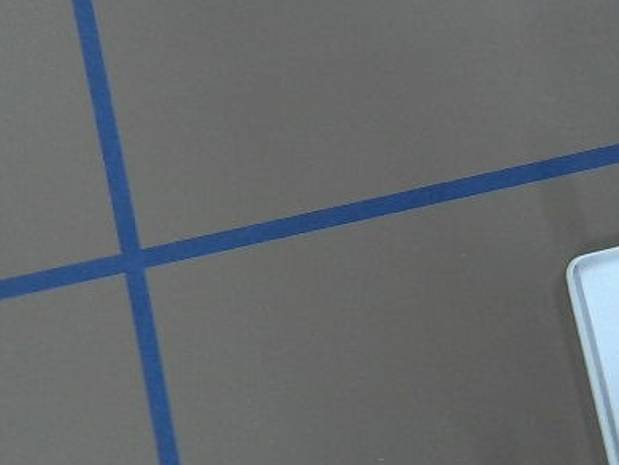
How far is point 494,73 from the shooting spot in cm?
38.7

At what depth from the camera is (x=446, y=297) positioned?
0.384 m

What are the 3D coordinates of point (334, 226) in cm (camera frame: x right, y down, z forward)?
(1.3, -0.3, 38.7)

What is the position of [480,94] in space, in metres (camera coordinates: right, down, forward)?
(0.091, -0.074, 0.387)

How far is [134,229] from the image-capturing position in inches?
15.32

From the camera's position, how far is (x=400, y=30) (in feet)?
1.276

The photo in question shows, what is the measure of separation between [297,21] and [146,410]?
0.710ft

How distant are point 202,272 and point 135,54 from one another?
12.0 cm

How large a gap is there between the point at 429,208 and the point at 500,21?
109mm

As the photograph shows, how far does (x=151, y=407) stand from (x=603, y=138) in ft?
0.901

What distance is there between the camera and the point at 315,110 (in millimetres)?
389

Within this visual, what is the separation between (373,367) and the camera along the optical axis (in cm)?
38.4

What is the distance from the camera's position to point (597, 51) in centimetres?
38.6

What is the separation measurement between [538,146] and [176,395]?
0.751 ft

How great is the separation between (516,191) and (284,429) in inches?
6.80

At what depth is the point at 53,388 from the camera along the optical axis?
38.8 centimetres

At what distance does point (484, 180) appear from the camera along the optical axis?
385mm

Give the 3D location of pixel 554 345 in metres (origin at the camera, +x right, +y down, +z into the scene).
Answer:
(0.128, 0.059, 0.382)
